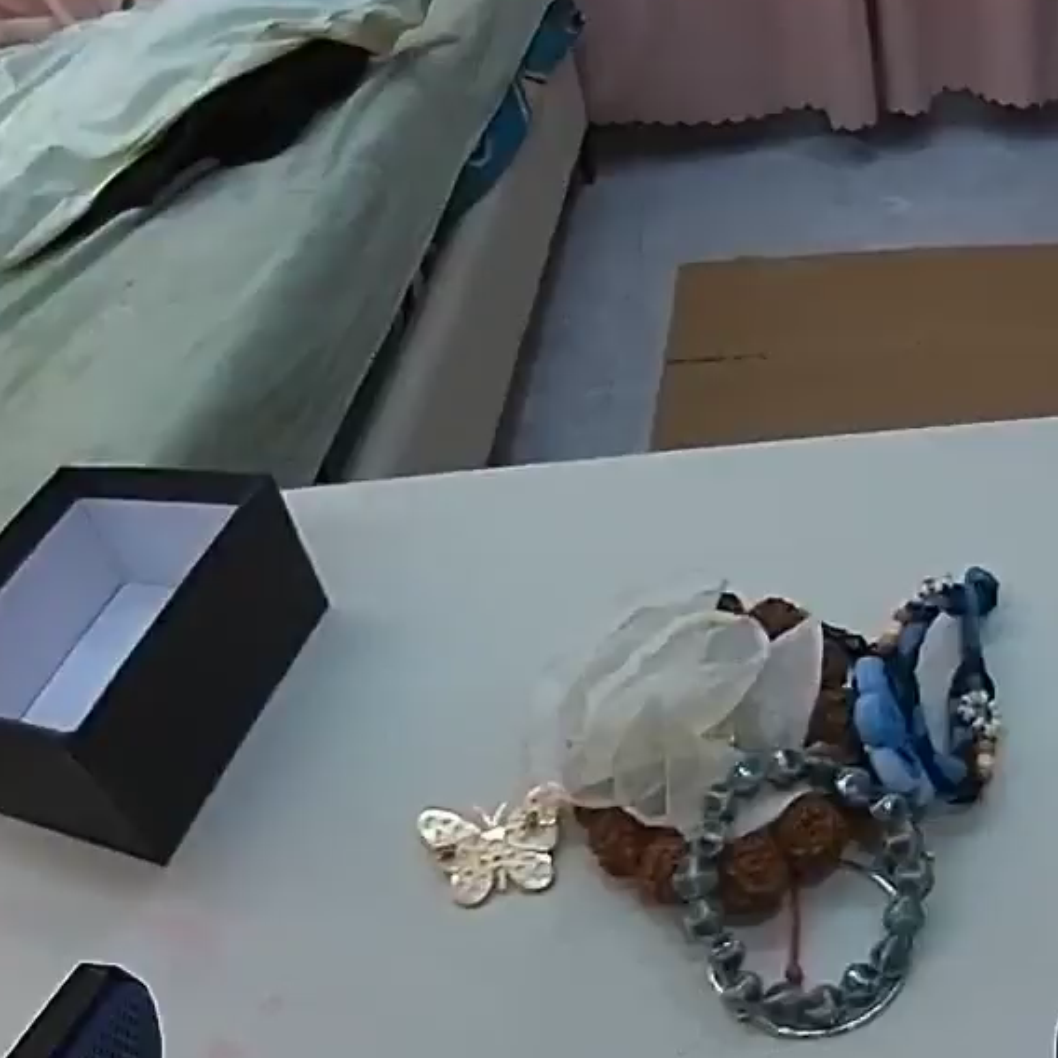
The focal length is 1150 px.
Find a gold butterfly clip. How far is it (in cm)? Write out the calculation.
Pixel: (487, 852)
Endpoints: (438, 862), (559, 834)
Apparent size = √((559 - 438)² + (862 - 834)²) = 124 px
True size ≈ 3.4 cm
Distance = focal length × true size / apparent size = 1150 × 3.4 / 124 = 31.5 cm
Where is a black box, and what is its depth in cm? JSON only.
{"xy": [103, 582], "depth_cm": 41.2}
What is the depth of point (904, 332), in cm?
122.2
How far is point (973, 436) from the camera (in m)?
0.381
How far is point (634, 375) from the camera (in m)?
1.266
